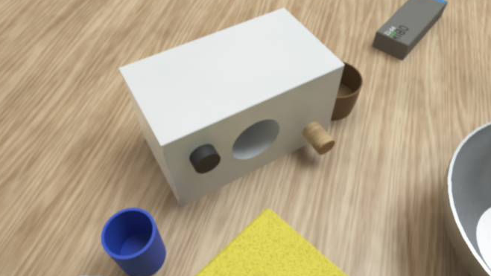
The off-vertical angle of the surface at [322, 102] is 0°.
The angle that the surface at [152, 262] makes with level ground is 89°.
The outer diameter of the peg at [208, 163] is 1.8 centimetres.
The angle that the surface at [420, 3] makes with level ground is 0°.
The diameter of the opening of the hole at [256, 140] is 3.9 centimetres.
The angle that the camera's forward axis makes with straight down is 37°.
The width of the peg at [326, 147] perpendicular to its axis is 1.5 centimetres.
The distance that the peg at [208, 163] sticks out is 0.9 centimetres.
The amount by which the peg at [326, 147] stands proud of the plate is 2.1 centimetres.
